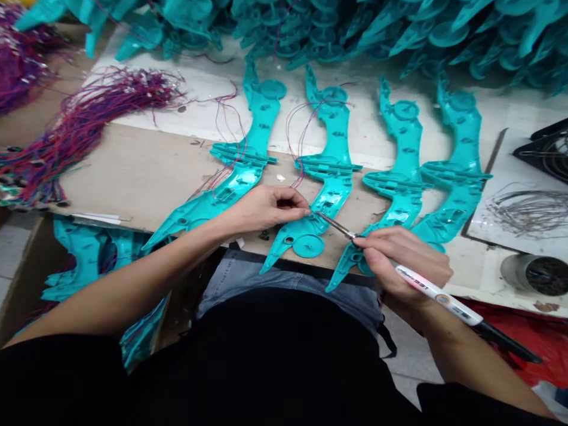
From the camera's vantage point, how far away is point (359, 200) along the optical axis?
0.290m

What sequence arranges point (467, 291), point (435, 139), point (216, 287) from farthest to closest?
point (216, 287) > point (435, 139) > point (467, 291)

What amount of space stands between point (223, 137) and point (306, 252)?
10.35 inches

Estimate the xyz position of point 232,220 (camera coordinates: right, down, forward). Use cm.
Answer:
(-5.7, 1.0, 21.3)

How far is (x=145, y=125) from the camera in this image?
32.7 cm

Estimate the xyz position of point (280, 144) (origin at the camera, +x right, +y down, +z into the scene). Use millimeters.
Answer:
(-6, -147, 312)

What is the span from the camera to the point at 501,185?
274mm

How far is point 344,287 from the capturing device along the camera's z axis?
0.380 meters

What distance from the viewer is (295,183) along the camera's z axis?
26.5 centimetres

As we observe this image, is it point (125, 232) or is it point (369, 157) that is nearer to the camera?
point (369, 157)

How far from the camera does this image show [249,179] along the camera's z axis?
11.59 inches

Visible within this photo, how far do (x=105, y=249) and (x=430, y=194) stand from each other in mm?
708

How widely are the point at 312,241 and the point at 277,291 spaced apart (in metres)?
0.891

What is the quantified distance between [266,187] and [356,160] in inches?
6.60

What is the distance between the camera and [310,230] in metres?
0.278

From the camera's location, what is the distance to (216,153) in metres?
0.295

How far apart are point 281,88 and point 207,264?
528 mm

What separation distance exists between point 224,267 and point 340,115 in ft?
1.391

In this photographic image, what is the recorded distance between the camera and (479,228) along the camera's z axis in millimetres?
266

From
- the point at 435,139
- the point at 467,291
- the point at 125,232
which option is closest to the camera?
the point at 467,291

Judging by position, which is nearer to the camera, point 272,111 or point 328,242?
point 328,242

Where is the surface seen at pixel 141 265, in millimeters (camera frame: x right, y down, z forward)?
(-149, 72, 206)

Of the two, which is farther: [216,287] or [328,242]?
[216,287]
